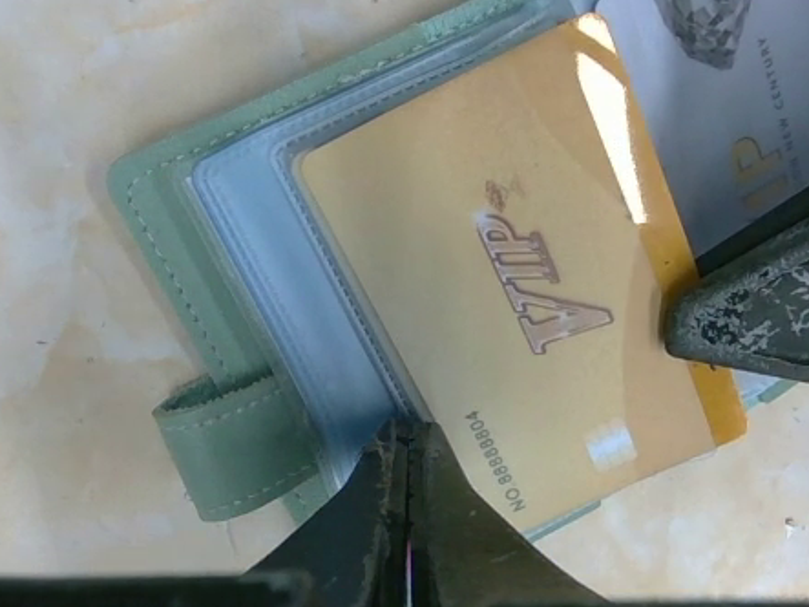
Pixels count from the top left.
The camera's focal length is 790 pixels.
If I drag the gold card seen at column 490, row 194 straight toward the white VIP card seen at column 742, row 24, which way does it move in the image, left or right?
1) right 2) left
1
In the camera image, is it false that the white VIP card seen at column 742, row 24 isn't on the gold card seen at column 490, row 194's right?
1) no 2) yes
2
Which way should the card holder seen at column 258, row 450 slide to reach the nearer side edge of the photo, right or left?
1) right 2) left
2
